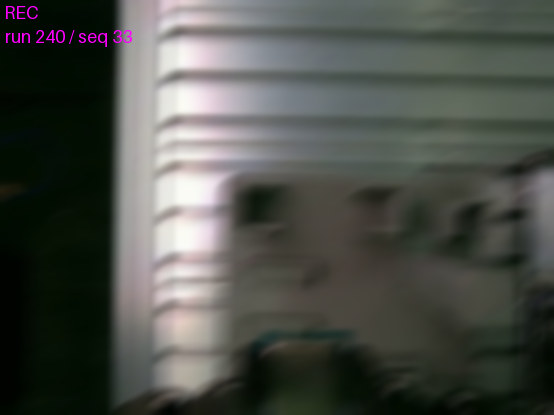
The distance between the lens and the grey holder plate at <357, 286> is 307 millimeters.
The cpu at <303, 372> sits 146 millimeters from the camera.
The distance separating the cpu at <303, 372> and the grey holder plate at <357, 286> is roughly 171 millimeters.
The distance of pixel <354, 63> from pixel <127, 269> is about 268 millimeters.
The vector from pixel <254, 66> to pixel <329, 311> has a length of 223 millimeters.
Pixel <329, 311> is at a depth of 306 millimeters.
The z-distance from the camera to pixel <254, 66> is 323 millimeters.
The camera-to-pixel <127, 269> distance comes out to 314 millimeters.
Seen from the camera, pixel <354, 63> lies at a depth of 323 millimeters.
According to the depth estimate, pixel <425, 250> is 309 millimeters from the camera.
